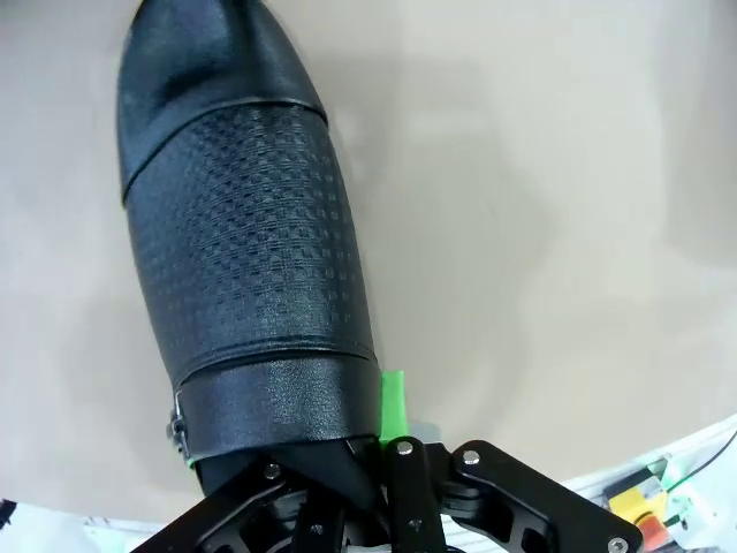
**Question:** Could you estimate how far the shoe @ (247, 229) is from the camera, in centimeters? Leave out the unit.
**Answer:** 11.4

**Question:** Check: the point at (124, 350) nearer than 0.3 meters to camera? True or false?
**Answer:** true

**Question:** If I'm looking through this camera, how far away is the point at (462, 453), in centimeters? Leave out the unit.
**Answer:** 10.1

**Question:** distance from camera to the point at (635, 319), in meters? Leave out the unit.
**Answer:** 0.199

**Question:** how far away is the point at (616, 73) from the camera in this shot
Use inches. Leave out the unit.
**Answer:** 6.0

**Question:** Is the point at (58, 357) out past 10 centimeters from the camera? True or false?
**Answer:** true

